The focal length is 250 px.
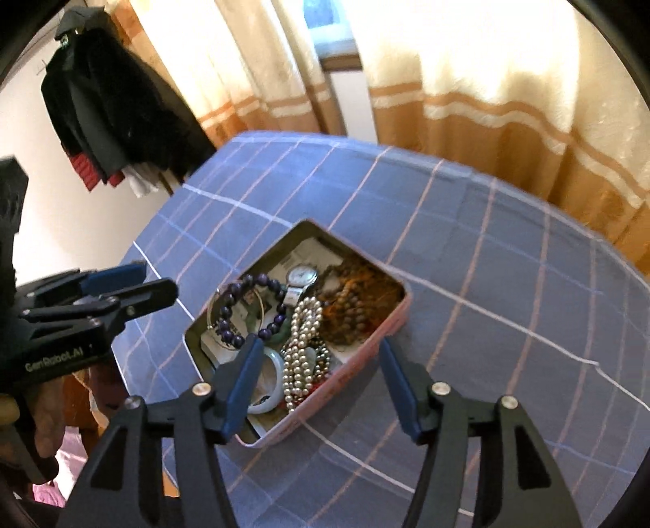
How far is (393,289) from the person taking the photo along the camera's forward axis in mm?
222

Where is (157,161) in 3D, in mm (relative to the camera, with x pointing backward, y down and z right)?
(-809, -487, -682)

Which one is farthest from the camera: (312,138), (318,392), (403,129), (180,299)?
(403,129)

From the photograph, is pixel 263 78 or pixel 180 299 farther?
pixel 263 78

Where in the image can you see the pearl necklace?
(303, 349)

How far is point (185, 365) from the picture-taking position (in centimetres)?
27.2

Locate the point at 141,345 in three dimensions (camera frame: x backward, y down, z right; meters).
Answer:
(-0.310, 0.108, -0.280)

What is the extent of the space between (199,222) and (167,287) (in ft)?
1.046

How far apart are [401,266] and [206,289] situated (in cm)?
25.5

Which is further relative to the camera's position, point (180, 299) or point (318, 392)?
point (180, 299)

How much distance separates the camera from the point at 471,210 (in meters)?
0.263

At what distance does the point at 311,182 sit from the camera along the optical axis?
1.203 feet

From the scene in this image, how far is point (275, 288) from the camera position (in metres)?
0.265

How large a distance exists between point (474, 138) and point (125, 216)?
159.0 centimetres

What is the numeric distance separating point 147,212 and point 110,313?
146.4cm

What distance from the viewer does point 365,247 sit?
0.284m

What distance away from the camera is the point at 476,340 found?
0.198m

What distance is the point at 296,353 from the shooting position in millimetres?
232
